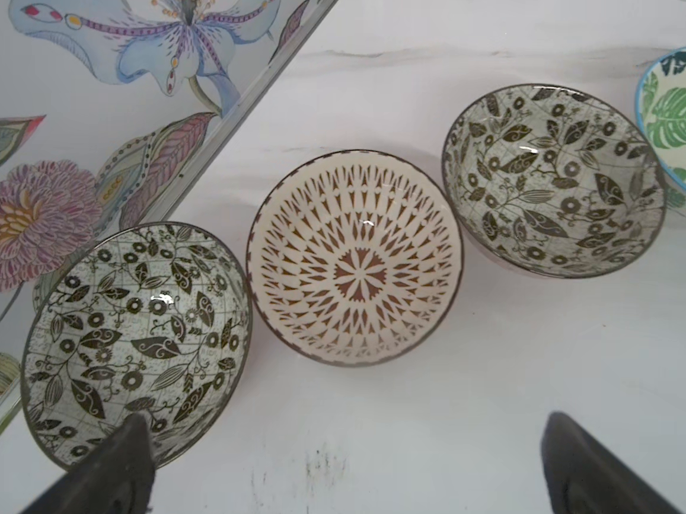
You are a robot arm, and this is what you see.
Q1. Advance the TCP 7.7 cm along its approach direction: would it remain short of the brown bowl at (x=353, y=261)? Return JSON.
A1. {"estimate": true}

